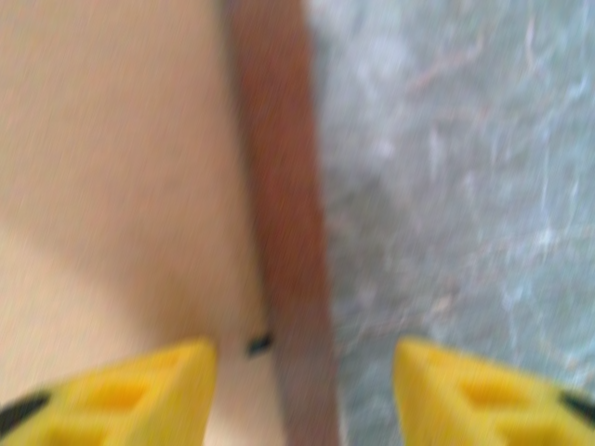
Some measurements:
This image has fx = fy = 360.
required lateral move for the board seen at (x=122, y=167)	Left.
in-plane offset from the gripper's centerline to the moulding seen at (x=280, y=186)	Left 0.2 in and up 1.6 in.
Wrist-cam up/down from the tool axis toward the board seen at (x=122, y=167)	Up.
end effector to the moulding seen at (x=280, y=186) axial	0.6 in.
